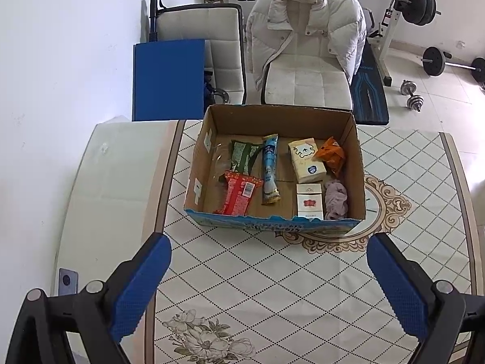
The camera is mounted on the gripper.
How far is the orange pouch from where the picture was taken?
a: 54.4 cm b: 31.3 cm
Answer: a: 54.4 cm
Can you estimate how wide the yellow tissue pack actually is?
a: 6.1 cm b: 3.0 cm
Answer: a: 6.1 cm
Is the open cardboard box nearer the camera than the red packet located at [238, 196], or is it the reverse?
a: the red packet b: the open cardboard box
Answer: b: the open cardboard box
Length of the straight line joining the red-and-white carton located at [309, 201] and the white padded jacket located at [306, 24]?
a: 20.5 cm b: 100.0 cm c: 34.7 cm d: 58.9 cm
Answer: b: 100.0 cm
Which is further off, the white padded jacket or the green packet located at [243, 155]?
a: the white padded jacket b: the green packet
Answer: a: the white padded jacket
